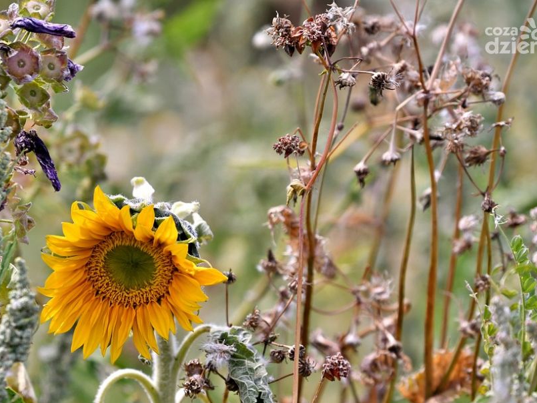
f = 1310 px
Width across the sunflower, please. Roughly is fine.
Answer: To grasp the sunflower, the gripper must open about 10 centimetres.
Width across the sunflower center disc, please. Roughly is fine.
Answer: To grasp the sunflower center disc, the gripper must open about 5 centimetres.
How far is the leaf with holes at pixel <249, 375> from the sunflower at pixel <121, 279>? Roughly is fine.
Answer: Between the leaf with holes at pixel <249, 375> and the sunflower at pixel <121, 279>, the distance is 11 centimetres.
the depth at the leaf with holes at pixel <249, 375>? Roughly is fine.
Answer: Relative to the camera, the leaf with holes at pixel <249, 375> sits at a depth of 76 centimetres.
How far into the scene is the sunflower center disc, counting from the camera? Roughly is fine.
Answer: Measured from the camera, the sunflower center disc is 82 centimetres away.
